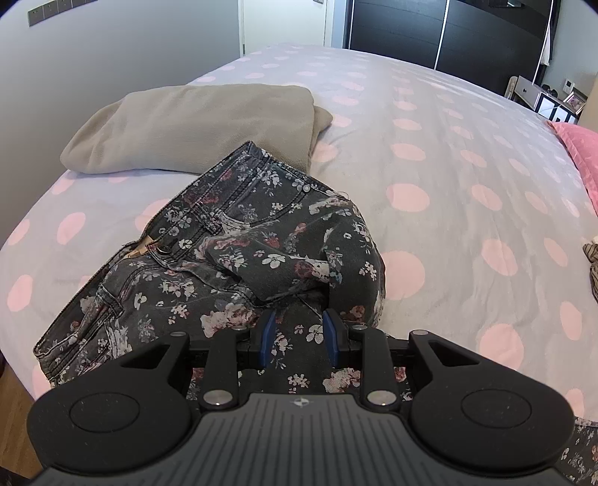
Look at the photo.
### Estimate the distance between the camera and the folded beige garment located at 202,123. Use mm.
409

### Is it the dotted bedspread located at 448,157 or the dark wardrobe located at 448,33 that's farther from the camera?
dark wardrobe

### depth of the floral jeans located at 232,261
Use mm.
233

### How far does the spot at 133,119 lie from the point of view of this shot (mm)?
448

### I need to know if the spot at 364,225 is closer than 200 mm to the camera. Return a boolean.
false

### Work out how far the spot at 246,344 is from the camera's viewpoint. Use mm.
97

